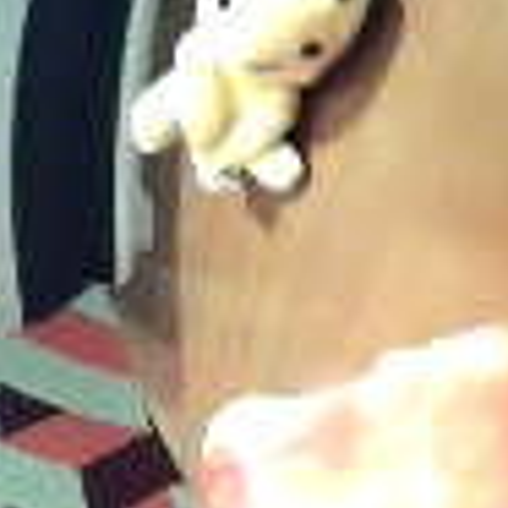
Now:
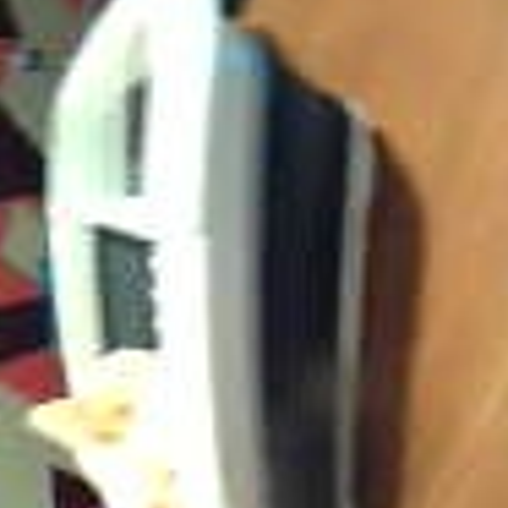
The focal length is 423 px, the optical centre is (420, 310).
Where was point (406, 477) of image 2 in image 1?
hidden
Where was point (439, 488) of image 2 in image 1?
hidden
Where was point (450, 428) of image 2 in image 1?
hidden
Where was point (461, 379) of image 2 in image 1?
out of view
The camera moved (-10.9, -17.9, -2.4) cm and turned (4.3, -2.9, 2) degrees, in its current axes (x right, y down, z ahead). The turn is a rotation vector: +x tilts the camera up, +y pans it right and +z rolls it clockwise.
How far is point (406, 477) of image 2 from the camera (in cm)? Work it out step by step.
Same point in image 1: hidden, so can't triangulate
Depth by eye ≈ 23.9 cm
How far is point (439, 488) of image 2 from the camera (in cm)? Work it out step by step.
Same point in image 1: hidden, so can't triangulate
Depth by eye ≈ 22.5 cm
